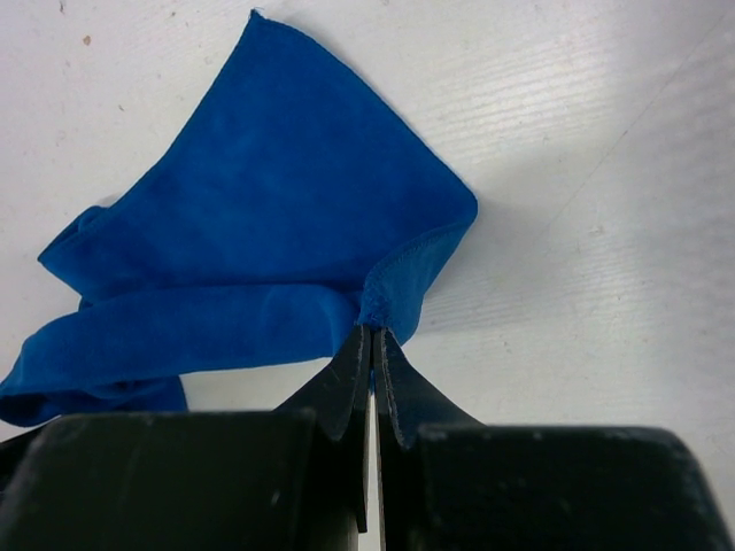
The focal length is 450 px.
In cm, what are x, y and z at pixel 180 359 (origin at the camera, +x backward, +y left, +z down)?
(-29.8, 13.0, 5.1)

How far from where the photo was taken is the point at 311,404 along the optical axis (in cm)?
8.3

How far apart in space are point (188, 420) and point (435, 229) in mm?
233

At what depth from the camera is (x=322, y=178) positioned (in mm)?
273

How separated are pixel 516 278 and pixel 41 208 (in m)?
0.358

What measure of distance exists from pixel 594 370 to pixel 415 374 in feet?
0.646

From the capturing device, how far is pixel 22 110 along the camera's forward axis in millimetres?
329

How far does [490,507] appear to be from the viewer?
0.098 feet

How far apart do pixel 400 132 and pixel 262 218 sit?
0.104 metres

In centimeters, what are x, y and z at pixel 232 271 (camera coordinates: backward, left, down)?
(-30.6, 9.8, -0.8)

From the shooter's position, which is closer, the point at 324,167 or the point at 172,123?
the point at 324,167

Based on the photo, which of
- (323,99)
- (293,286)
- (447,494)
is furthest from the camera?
(293,286)

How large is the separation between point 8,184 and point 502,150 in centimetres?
37.5

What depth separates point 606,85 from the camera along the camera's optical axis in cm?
21.8

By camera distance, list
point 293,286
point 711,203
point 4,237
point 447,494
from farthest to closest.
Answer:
point 4,237 > point 293,286 > point 711,203 > point 447,494

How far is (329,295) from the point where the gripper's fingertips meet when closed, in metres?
0.135

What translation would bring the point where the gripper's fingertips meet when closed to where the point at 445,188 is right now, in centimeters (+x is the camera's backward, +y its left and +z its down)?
(-10.3, -4.0, -7.0)

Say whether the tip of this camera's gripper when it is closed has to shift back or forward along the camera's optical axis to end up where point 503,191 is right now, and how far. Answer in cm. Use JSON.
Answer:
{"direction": "forward", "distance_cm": 9.6}

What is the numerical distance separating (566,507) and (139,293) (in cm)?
33.0

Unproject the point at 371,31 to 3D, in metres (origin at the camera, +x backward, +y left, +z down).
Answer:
(-0.243, 0.003, -0.136)

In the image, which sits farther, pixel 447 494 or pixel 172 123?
pixel 172 123

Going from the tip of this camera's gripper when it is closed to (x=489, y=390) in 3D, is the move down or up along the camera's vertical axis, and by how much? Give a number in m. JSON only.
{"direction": "down", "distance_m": 0.049}

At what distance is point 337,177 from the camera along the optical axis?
0.270 m

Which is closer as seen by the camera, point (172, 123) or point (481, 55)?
point (481, 55)

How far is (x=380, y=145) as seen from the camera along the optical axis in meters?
0.257

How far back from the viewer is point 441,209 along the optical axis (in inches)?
10.12

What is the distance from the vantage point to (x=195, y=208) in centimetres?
30.2
